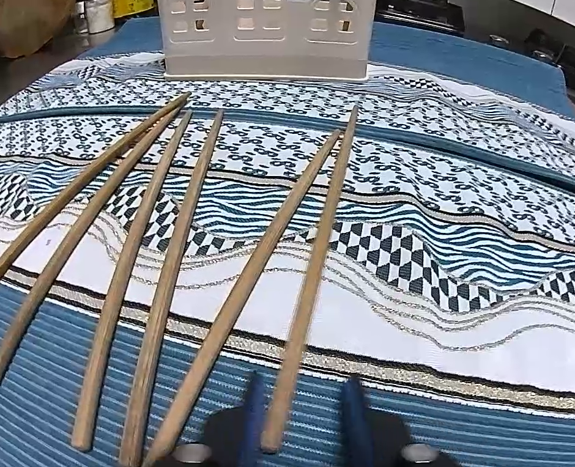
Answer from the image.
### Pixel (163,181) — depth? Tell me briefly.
20.9 centimeters from the camera.

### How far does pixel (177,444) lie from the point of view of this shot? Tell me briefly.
Approximately 10.8 centimeters.

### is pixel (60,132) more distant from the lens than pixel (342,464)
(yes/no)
yes

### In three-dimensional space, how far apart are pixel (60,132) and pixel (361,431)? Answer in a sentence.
It's about 31.3 centimeters.

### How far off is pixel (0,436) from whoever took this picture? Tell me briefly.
Estimated at 10.1 centimeters.

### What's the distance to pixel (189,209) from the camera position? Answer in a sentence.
The depth is 18.6 centimeters.

